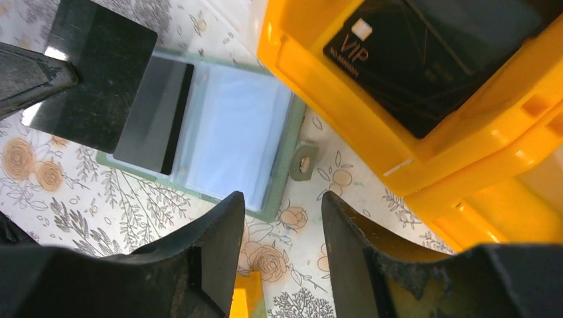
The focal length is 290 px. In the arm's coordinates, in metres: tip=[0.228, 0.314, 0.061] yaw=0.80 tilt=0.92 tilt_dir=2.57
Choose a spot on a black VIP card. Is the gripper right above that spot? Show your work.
Black VIP card: pixel (421, 69)
Spot straight below the gripper: (303, 189)
Error right in the image ~ 0.075 m
Error up in the image ~ 0.075 m
Image right, in the arm's axes = (cos(yaw), sin(yaw)) = (cos(0.80), sin(0.80)) = (0.697, 0.717)
Image up, in the arm's axes = (-sin(yaw), cos(yaw)) = (-0.717, 0.697)
Move = error right * image right + error up * image up = 0.075 * (0.697, 0.717) + 0.075 * (-0.717, 0.697) = (-0.002, 0.106) m
Target = tip + move = (0.228, 0.314) + (-0.002, 0.106) = (0.226, 0.420) m
Distance to move = sqrt((-0.002)**2 + 0.106**2) = 0.106 m
Lined up (within 0.02 m)? 0.106 >= 0.02, so no
